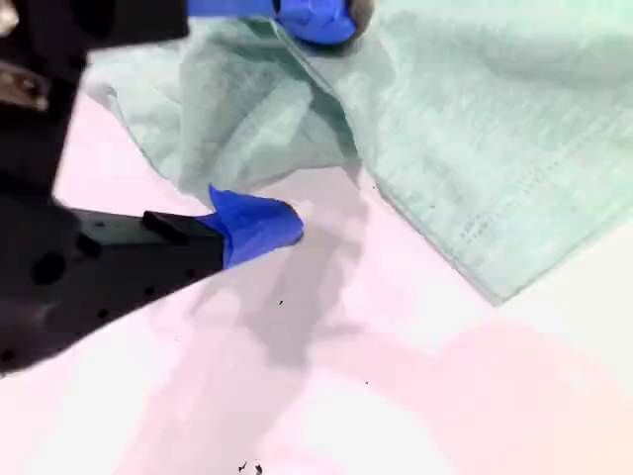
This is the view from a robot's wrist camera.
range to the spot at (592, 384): 0.116 m
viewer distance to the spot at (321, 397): 0.159 m
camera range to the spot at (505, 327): 0.126 m
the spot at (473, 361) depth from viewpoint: 0.131 m
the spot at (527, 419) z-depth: 0.124 m
